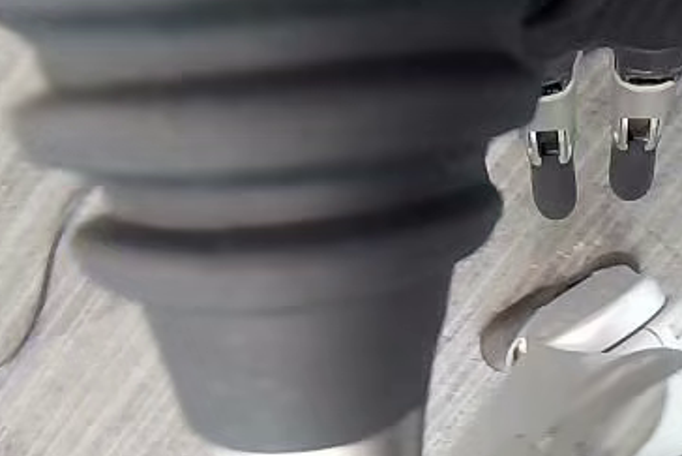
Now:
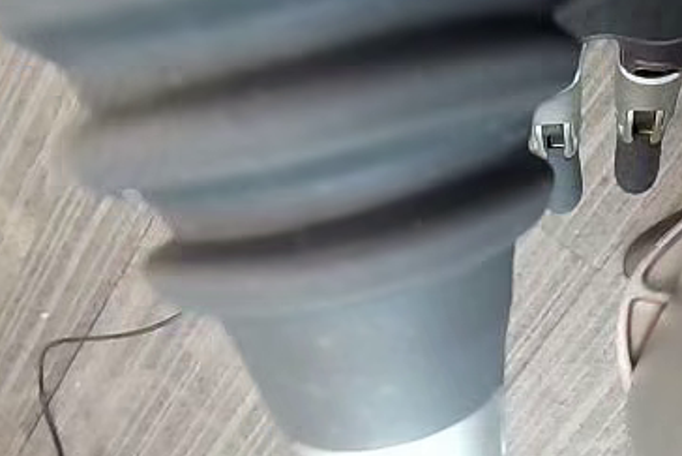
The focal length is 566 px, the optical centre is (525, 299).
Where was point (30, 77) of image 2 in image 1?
out of view
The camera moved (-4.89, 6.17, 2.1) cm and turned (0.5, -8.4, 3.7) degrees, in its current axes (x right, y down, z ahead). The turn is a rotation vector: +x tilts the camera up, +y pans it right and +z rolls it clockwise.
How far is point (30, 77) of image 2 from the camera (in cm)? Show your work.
Same point in image 1: out of view, so can't triangulate
Estimated depth ≈ 67.8 cm
